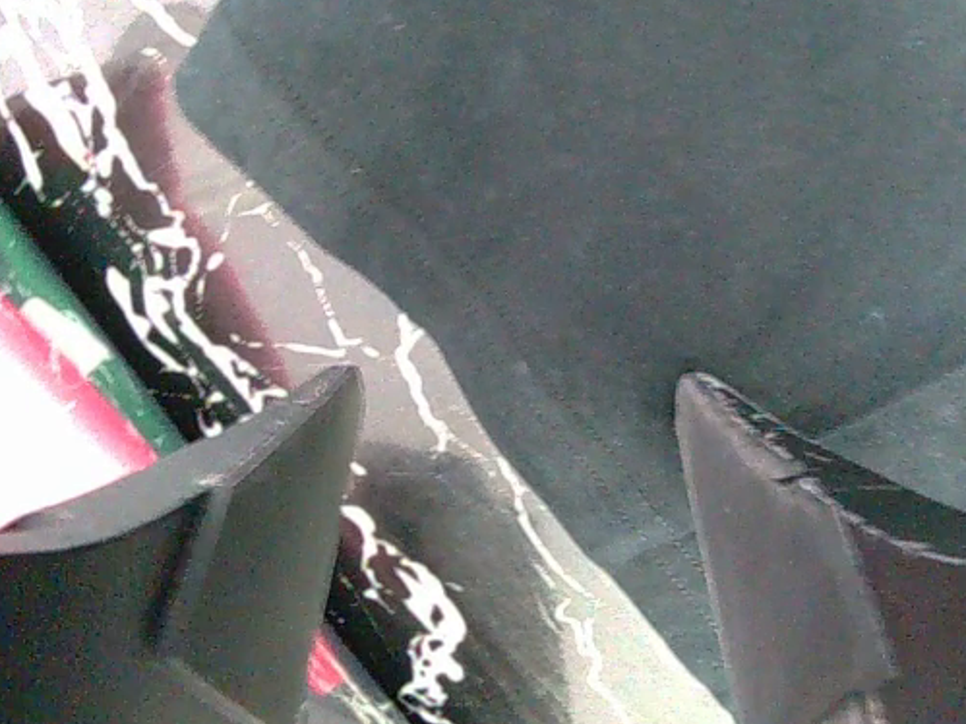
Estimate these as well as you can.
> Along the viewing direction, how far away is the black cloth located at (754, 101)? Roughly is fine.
0.12 meters.
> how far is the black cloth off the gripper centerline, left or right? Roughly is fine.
0.04 meters right.
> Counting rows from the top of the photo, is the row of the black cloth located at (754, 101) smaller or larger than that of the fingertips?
Smaller.
